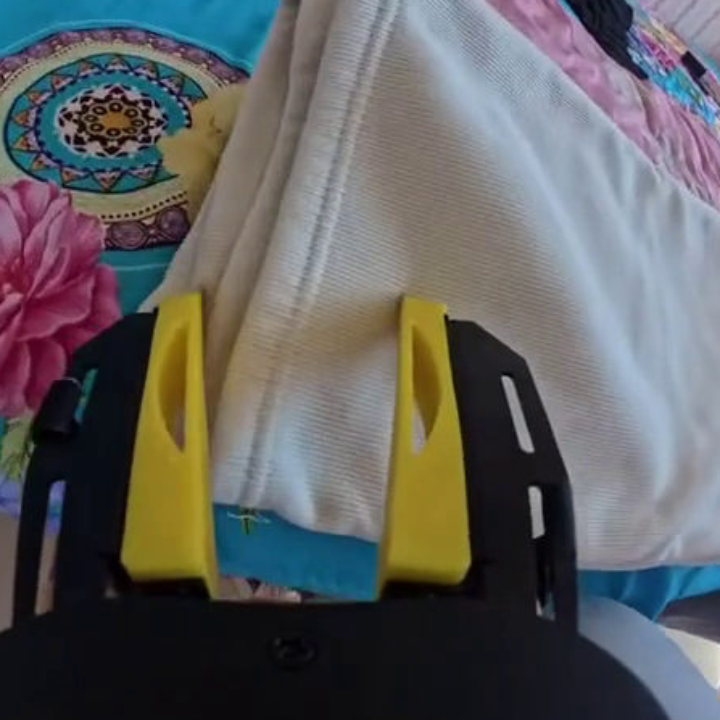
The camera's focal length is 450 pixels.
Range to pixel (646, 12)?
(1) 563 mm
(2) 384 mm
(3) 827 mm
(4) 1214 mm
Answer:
4
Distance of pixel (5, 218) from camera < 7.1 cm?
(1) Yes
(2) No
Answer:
2
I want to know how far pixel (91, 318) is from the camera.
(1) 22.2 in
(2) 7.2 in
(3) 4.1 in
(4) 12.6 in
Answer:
2
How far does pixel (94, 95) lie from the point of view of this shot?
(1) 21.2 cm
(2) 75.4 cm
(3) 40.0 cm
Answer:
1
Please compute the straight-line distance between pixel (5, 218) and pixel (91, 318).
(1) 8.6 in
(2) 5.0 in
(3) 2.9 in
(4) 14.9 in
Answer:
3
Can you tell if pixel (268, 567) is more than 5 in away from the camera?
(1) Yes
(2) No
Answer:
1
